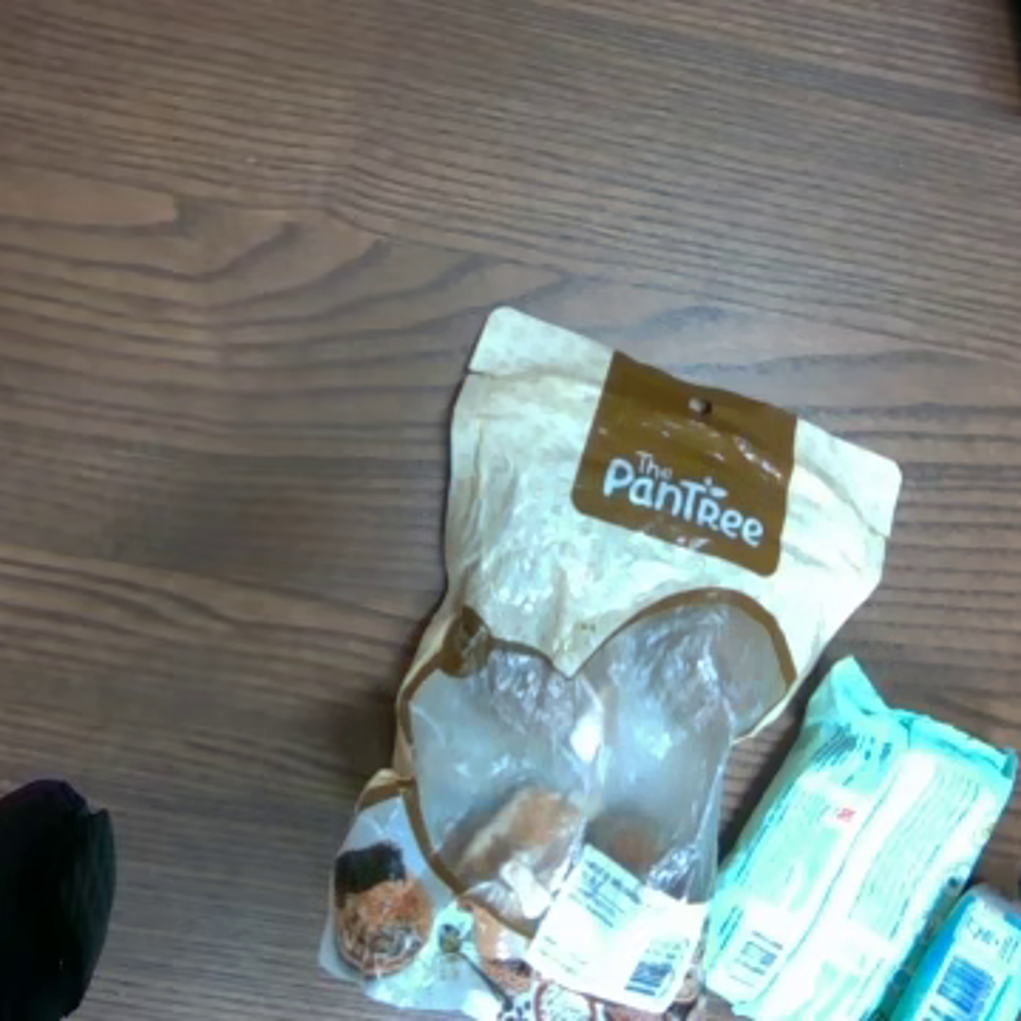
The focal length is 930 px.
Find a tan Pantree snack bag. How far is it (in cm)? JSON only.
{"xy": [670, 520], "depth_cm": 28.5}
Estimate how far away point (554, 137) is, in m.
0.32
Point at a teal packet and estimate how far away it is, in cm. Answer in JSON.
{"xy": [886, 798], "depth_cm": 30.0}
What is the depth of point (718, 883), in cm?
30.7
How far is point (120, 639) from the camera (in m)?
0.30
